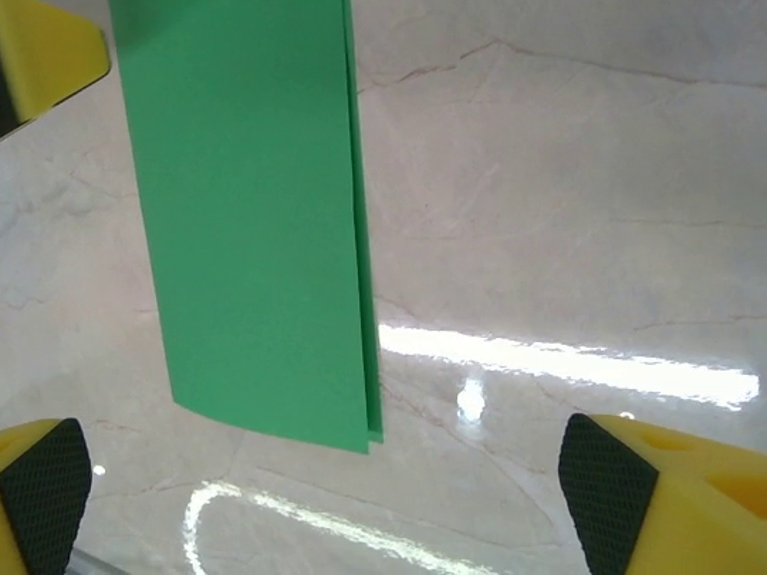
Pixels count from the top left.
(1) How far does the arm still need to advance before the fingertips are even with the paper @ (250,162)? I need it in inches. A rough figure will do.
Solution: 5 inches.
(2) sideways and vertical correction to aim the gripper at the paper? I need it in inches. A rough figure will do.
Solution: 1 inch to the left, then 0 inches up.
